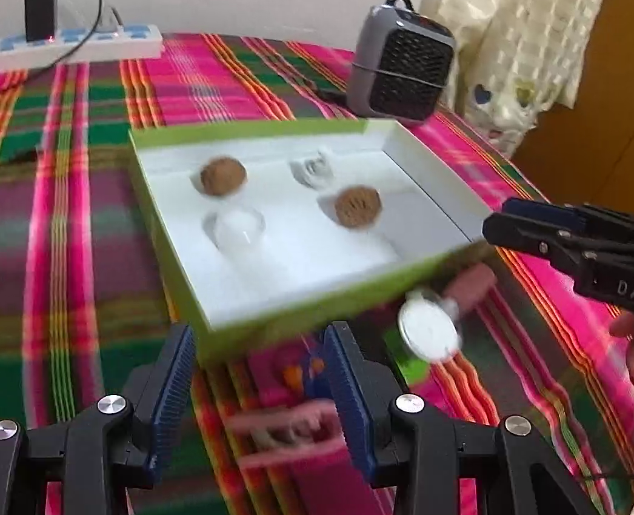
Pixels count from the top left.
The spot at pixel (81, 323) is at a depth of 15.0 centimeters.
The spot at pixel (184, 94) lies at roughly 32.1 centimeters from the camera.
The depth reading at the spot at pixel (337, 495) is 14.0 centimeters.
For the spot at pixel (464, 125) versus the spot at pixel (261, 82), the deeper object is the spot at pixel (464, 125).
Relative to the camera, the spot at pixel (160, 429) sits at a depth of 7.1 centimeters.
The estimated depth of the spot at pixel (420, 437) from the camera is 7.0 centimeters.
